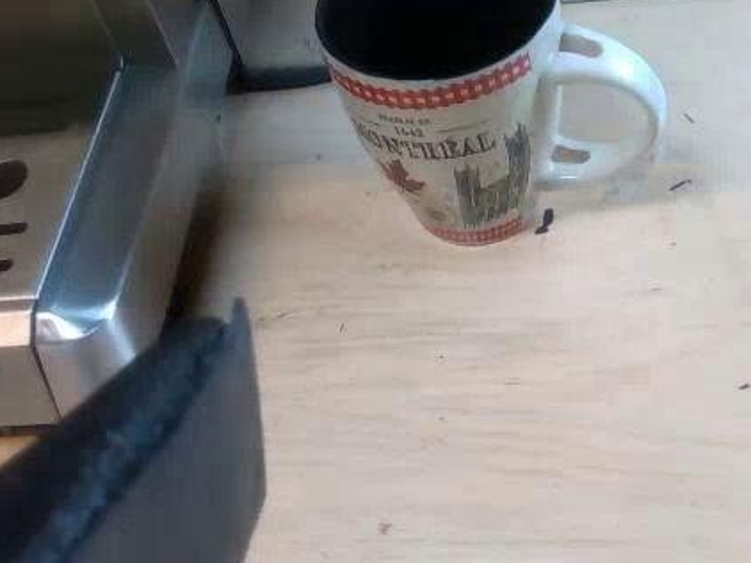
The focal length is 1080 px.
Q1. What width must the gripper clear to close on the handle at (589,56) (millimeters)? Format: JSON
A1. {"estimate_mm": 42}

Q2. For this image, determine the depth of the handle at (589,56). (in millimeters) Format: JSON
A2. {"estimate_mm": 365}

